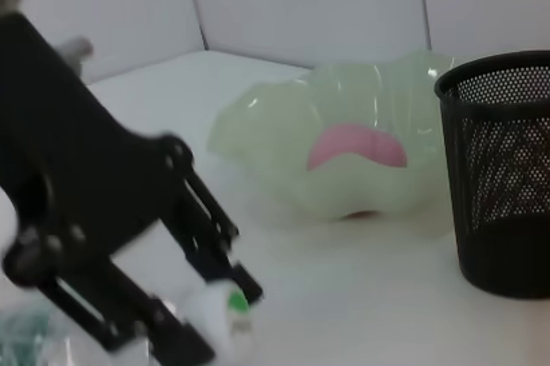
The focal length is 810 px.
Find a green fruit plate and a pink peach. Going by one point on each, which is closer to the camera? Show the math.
Green fruit plate: at (269, 126), depth ~ 59.6 cm
Pink peach: at (353, 146), depth ~ 49.8 cm
Comparison: 49.8 < 59.6
Closer to the camera: pink peach
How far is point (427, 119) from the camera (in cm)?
61.0
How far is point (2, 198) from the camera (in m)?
0.638
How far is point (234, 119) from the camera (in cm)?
57.7
